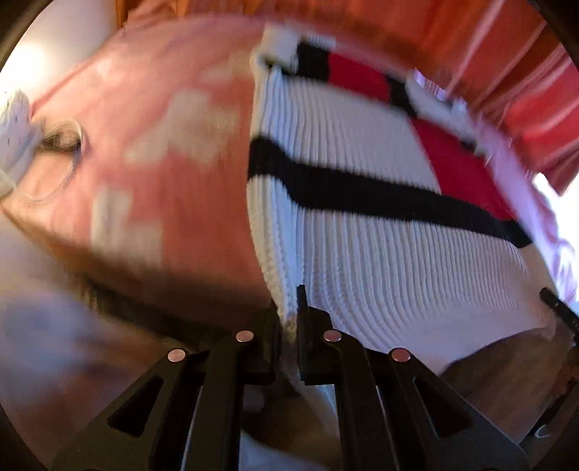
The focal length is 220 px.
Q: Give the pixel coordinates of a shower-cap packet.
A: not in this picture
Q: Where in the image do you see a pink patterned cover, and how far from the camera (in cm)?
A: (163, 152), 18.0 cm
Q: Depth to the spot at (124, 169), please. (in cm)
A: 16.4
Q: how far apart the small ribbed knit sweater located at (380, 261) and the spot at (313, 171)
(in cm)
A: 8.5
Q: Say whether the red striped cloth located at (461, 166) is located less than 50 cm from the camera that shot this. Yes or no?
A: yes
